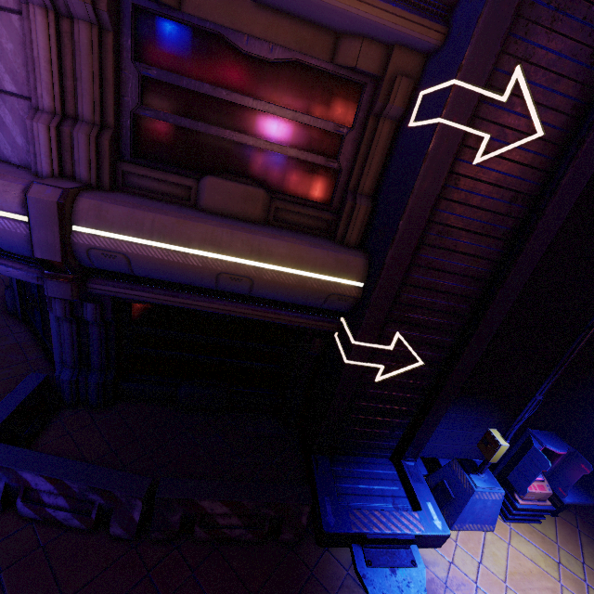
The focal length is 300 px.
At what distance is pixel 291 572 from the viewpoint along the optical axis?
4773 mm

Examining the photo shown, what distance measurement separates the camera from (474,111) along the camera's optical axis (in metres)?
3.76

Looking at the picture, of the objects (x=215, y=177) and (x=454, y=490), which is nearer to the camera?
(x=215, y=177)

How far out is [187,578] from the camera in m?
4.40

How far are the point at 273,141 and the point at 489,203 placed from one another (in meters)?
3.63

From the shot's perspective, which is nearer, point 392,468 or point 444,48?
point 444,48

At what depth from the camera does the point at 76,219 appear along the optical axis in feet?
13.9

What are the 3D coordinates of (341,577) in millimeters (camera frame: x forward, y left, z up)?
(4867, -722, -4601)

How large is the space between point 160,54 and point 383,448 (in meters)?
8.51

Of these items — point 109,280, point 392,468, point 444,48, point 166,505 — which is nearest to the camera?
point 444,48

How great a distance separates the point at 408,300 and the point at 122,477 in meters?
5.41

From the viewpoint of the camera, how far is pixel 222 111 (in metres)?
4.86

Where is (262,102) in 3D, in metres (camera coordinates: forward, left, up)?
(4.80, 0.56, 3.15)

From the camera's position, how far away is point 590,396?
277 inches

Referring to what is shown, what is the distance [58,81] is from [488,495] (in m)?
10.1

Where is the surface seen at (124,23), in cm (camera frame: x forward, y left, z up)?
(419, 243, 386)

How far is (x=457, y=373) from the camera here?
5711 mm

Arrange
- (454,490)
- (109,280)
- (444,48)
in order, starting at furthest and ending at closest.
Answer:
(454,490)
(109,280)
(444,48)

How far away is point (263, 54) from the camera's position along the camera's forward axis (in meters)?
4.50

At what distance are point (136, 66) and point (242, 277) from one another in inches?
138

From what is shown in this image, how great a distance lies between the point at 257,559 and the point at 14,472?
3.93 m

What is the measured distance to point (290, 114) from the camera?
4.91 m
